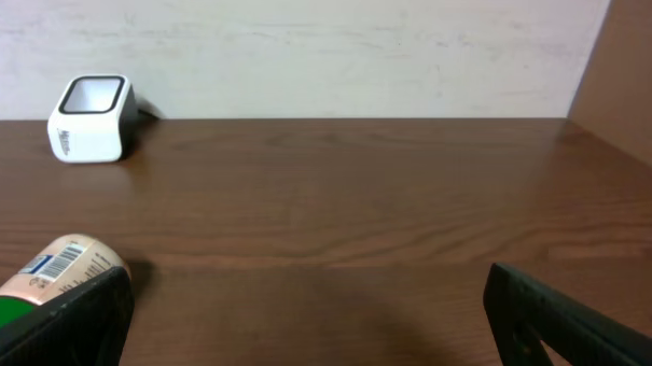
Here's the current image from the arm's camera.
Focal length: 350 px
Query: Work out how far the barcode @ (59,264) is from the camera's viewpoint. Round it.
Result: 23 centimeters
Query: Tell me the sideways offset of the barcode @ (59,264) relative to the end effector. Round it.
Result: 16 centimeters left
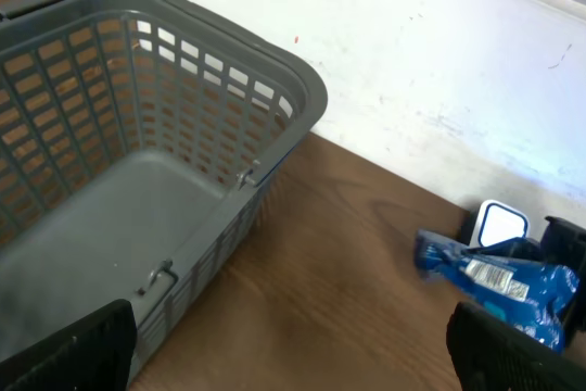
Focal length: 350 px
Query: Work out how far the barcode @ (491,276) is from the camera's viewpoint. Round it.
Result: 26 centimeters
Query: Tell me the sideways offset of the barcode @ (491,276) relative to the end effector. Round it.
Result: 15 centimeters right
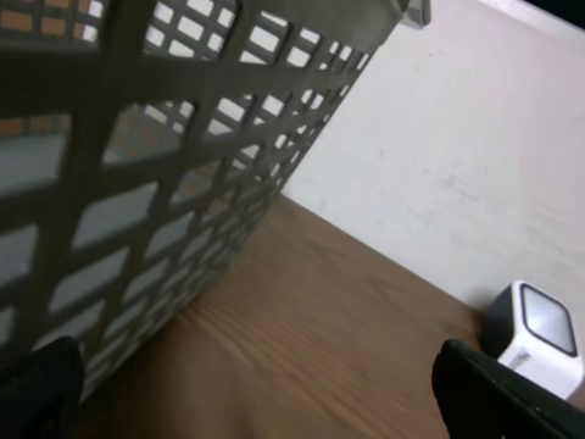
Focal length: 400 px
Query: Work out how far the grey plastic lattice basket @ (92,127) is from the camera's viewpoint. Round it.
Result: 6 centimeters
